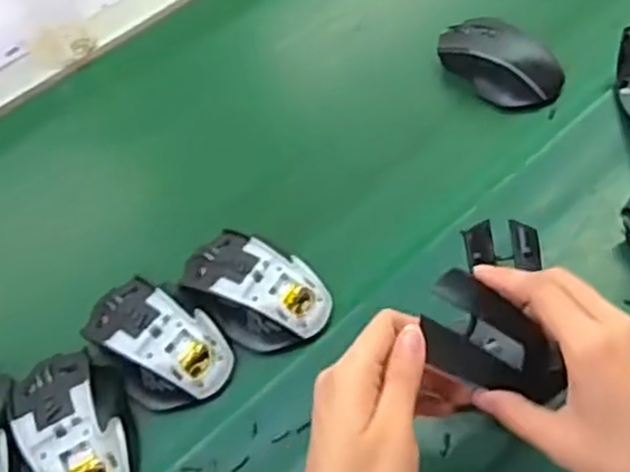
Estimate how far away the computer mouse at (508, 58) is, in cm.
67.8
